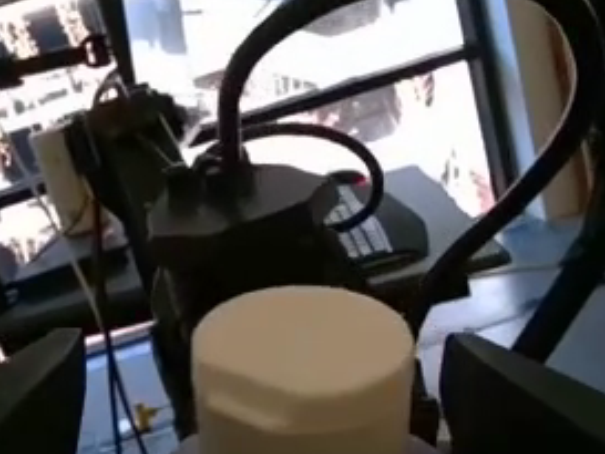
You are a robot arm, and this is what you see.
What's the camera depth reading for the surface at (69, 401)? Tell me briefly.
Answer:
About 9.3 centimetres from the camera.
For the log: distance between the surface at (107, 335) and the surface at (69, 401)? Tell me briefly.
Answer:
roughly 89.0 centimetres
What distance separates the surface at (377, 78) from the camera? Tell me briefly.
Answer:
Depth: 338.8 centimetres.
